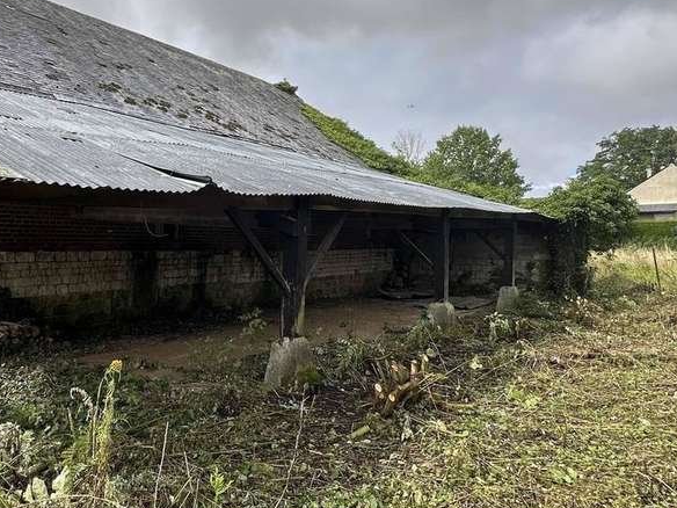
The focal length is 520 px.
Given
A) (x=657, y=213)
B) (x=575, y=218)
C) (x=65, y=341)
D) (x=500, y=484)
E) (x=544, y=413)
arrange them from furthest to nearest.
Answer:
(x=657, y=213) → (x=575, y=218) → (x=65, y=341) → (x=544, y=413) → (x=500, y=484)

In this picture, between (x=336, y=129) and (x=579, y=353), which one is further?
(x=336, y=129)

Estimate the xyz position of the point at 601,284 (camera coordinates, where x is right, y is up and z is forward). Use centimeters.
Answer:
(646, -71, 1514)

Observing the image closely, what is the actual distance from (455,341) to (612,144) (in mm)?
59198

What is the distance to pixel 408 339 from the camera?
739 centimetres

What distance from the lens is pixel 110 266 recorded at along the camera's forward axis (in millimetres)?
7214

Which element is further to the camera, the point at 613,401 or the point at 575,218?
the point at 575,218

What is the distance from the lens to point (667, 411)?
518 centimetres

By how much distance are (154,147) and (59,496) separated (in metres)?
4.48

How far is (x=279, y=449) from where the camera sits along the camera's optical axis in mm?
3879

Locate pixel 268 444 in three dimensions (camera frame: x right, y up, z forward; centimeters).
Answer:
(-57, -142, 393)

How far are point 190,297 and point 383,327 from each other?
129 inches

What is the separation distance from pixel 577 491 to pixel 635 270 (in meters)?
14.2

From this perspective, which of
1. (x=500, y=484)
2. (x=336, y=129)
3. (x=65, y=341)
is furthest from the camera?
(x=336, y=129)

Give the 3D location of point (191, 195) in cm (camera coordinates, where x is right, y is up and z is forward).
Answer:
(-123, 49, 408)

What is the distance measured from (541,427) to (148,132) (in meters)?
5.93

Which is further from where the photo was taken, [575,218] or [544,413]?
[575,218]

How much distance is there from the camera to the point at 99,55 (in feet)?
35.8

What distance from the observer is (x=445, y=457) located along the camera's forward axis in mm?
3993

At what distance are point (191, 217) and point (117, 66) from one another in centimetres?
754

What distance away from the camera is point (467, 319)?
9892 millimetres

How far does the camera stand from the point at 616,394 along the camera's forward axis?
560 cm

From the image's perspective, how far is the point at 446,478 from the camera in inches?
144
